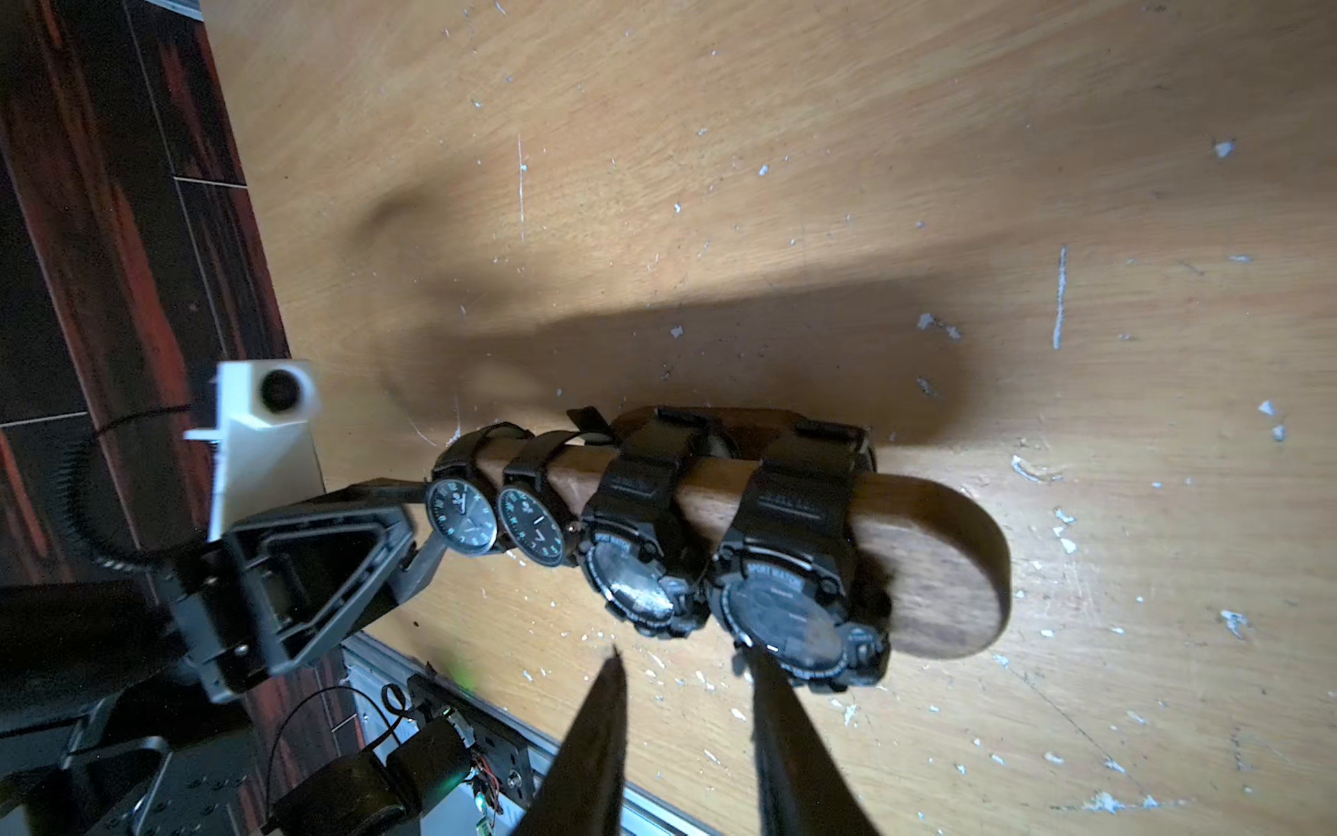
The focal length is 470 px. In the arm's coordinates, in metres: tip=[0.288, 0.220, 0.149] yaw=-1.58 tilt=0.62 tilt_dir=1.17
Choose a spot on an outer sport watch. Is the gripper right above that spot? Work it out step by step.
Outer sport watch: at (790, 623)
Spot straight below the gripper: (759, 585)
Offset right in the image ≈ 0.008 m
Offset up in the image ≈ -0.011 m
Image right, in the arm's axes = (cos(yaw), sin(yaw)) = (cos(-1.58), sin(-1.58)) = (-0.009, -1.000)
Image up, in the arm's axes = (-sin(yaw), cos(yaw)) = (1.000, -0.009)
Move = offset right × image right + offset up × image up = 0.008 × (-0.009, -1.000) + (-0.011) × (1.000, -0.009) = (-0.011, -0.008) m
New position = tip + move = (0.288, 0.220) + (-0.011, -0.008) = (0.277, 0.212) m
Length of the move = √((-0.011)² + (-0.008)²) = 0.014 m
Lined up (within 0.02 m)? 0.014 < 0.02, so yes
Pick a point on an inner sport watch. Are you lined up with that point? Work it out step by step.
Inner sport watch: at (636, 586)
Spot straight below the gripper: (759, 585)
Offset right in the image ≈ -0.047 m
Offset up in the image ≈ -0.019 m
Image right, in the arm's axes = (cos(yaw), sin(yaw)) = (cos(-1.58), sin(-1.58)) = (-0.009, -1.000)
Image up, in the arm's axes = (-sin(yaw), cos(yaw)) = (1.000, -0.009)
Move = offset right × image right + offset up × image up = -0.047 × (-0.009, -1.000) + (-0.019) × (1.000, -0.009) = (-0.019, 0.047) m
New position = tip + move = (0.288, 0.220) + (-0.019, 0.047) = (0.269, 0.267) m
Length of the move = √((-0.019)² + 0.047²) = 0.051 m
Lined up (within 0.02 m)? 0.051 ≥ 0.02, so no
